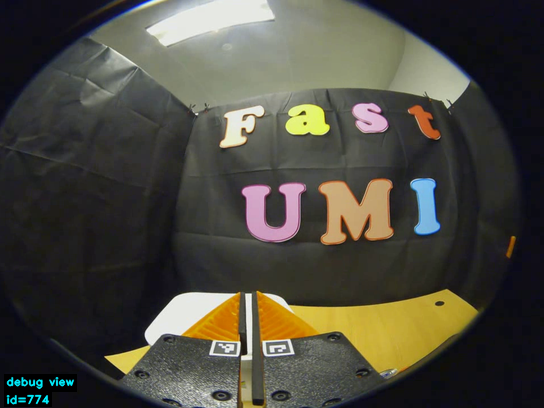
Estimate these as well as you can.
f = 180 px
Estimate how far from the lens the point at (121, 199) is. about 521 mm
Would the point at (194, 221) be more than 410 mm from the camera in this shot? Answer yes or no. yes
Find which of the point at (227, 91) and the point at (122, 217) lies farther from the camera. the point at (227, 91)
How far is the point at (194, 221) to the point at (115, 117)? about 733 mm
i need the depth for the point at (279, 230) about 804 mm
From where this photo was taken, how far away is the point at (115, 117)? about 411 mm
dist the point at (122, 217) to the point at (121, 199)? about 81 mm
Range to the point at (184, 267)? about 890 mm
